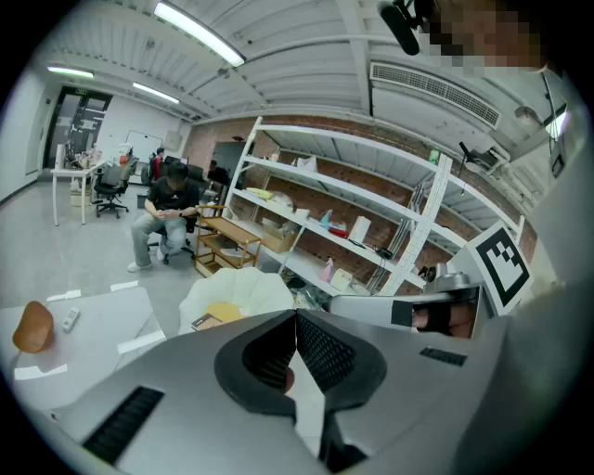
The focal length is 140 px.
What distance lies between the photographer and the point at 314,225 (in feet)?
3.907

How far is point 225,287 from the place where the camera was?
3.415ft

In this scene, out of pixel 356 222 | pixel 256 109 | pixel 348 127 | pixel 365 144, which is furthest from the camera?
pixel 256 109

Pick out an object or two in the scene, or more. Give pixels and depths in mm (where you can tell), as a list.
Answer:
- wooden cart [228, 242]
- seated person [167, 218]: 1077 mm

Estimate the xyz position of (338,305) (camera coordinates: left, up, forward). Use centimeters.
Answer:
(-3.4, -5.6, 10.6)

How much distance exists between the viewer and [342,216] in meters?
1.704

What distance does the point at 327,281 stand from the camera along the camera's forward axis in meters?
1.220

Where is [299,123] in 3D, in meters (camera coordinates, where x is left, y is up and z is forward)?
(-0.043, 1.885, 1.955)

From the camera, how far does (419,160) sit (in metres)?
0.807

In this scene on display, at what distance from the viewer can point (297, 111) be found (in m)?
1.869

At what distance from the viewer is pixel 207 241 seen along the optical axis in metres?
1.346

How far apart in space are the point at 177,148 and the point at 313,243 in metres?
5.611

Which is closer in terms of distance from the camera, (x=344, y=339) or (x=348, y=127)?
(x=344, y=339)

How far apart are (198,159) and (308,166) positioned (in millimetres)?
3675

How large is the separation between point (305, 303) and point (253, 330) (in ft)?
5.024

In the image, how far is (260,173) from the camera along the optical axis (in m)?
2.254

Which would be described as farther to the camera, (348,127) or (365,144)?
(348,127)

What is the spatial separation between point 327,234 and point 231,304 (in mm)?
968
